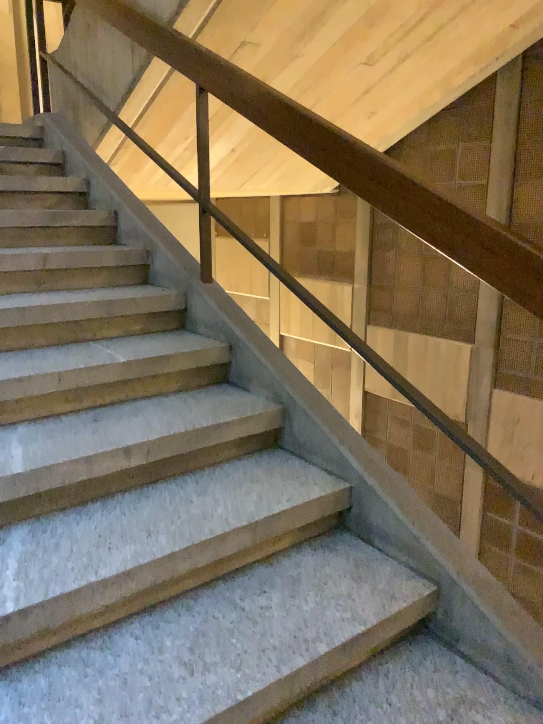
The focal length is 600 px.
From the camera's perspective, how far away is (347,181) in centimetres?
165

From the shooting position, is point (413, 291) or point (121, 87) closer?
point (121, 87)

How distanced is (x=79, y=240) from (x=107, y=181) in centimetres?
40

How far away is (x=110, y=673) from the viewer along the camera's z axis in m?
1.24

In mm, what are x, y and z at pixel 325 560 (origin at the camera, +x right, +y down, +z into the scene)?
(151, 566, 1654)

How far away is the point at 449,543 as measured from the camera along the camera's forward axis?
1571 millimetres

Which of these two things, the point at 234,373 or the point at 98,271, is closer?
the point at 234,373

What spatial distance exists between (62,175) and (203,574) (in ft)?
7.52

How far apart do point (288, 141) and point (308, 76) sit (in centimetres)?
169

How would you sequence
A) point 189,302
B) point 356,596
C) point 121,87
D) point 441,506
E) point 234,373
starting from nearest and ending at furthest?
point 356,596, point 234,373, point 189,302, point 121,87, point 441,506

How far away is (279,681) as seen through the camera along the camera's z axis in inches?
48.9

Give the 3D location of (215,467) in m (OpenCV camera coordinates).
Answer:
(-0.17, 0.35, 1.87)

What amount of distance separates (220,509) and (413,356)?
11.2 feet

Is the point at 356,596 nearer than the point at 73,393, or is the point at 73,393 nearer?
the point at 356,596

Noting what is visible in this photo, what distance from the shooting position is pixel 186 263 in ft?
7.97

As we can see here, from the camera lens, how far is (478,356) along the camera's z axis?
165 inches

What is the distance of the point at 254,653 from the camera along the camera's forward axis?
1.30 meters

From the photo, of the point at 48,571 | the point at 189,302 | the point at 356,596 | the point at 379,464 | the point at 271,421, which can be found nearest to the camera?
the point at 48,571

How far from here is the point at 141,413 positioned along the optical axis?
1.91 metres

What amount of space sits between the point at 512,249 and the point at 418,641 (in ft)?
3.36

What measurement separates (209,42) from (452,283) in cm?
239

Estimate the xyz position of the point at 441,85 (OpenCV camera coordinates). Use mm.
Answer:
(1057, -1665, 3725)

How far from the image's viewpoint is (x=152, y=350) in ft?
6.86
